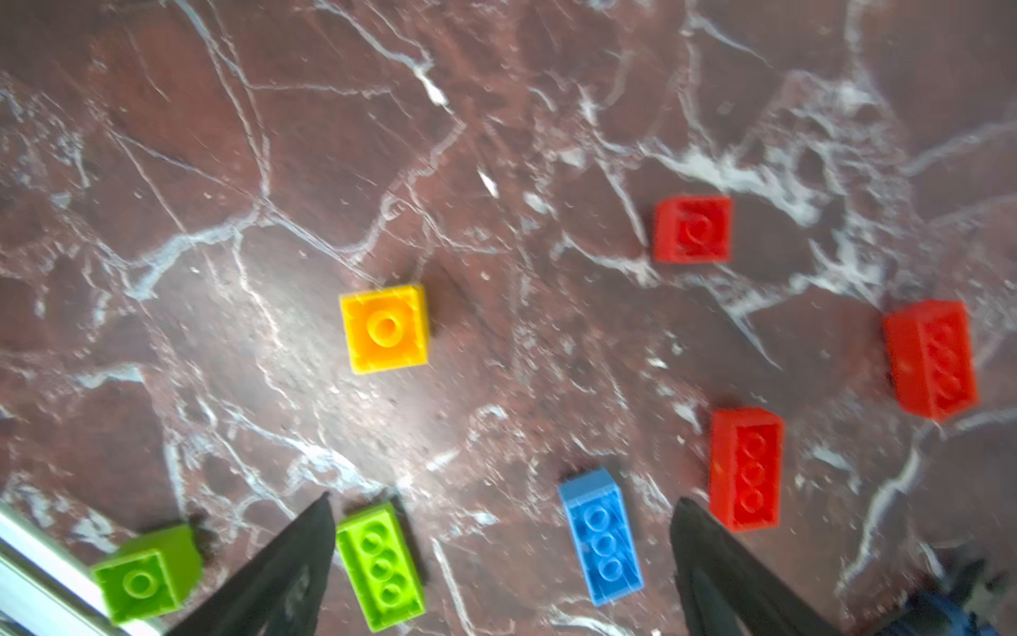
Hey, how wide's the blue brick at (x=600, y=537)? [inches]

1.3 in

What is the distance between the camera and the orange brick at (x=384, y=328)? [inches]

6.3 in

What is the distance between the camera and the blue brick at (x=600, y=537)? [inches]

8.2 in

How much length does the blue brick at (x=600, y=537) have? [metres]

0.073 m

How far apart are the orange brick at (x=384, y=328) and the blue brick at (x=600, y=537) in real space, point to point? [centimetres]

16.7 cm

